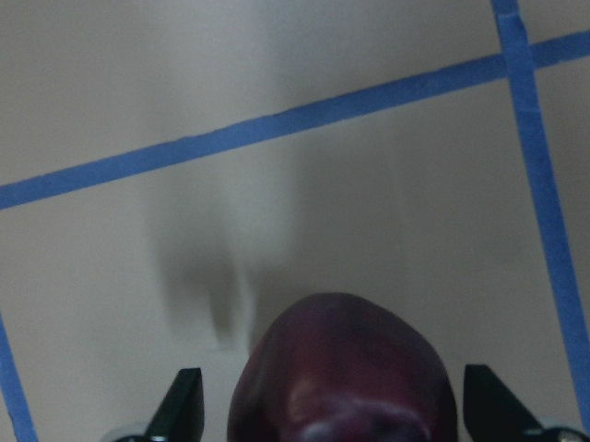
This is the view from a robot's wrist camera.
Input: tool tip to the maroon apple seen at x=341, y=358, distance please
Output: Roughly 22 mm
